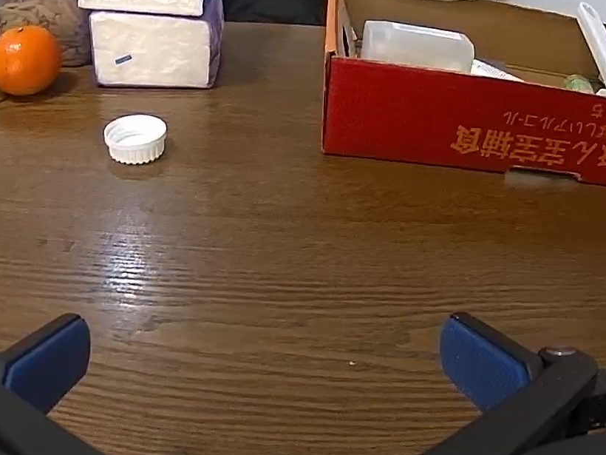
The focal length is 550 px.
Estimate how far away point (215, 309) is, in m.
0.250
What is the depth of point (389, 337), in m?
0.239
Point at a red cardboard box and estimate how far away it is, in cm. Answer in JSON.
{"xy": [492, 126], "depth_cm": 33.7}
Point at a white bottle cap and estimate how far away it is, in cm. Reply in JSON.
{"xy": [136, 138], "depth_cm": 35.4}
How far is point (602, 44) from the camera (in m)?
0.439
